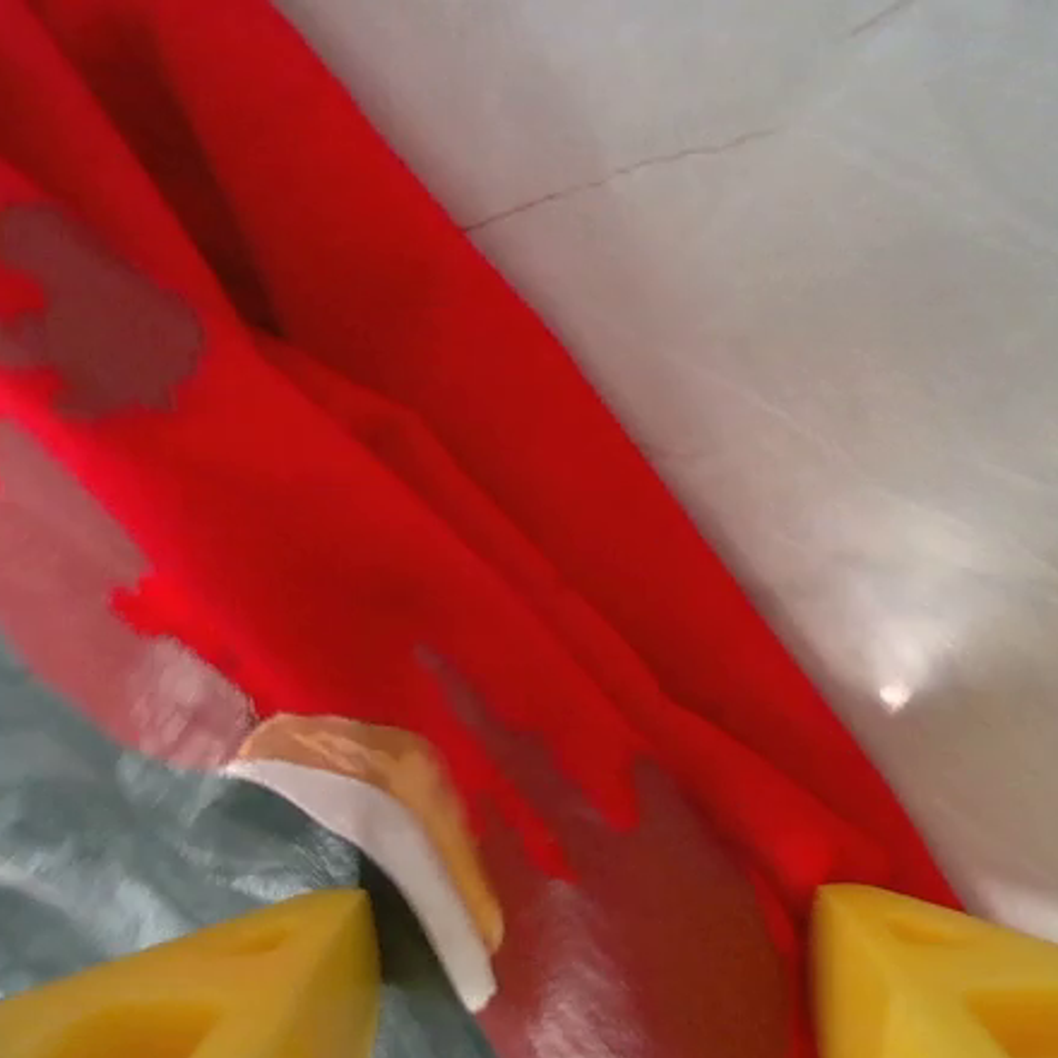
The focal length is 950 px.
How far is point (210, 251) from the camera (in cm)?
8.4
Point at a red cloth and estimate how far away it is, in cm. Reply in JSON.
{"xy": [385, 479], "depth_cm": 8.0}
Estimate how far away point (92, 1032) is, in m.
0.069
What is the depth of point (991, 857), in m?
0.091
